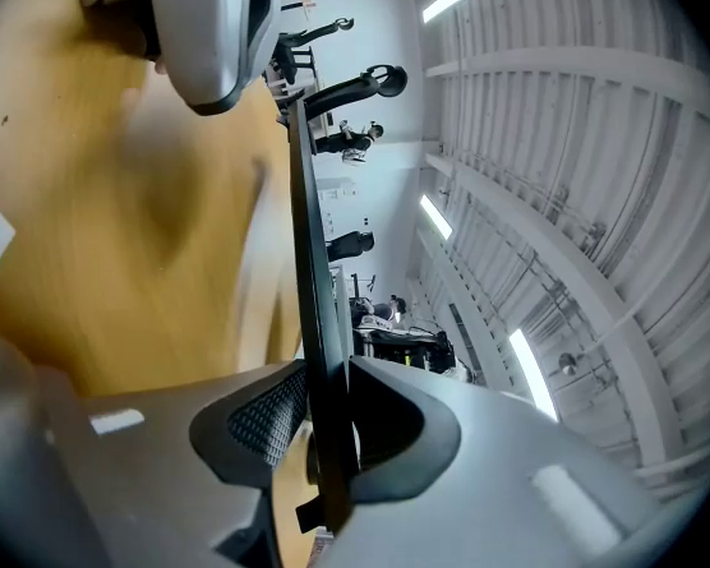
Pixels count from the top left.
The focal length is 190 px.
- the keyboard located at (x=313, y=266) depth (from camera): 111 mm
- distance the point at (x=377, y=226) to the keyboard located at (x=313, y=266): 4550 mm
- which nearer the point at (x=496, y=141) or the point at (x=217, y=171): the point at (x=217, y=171)
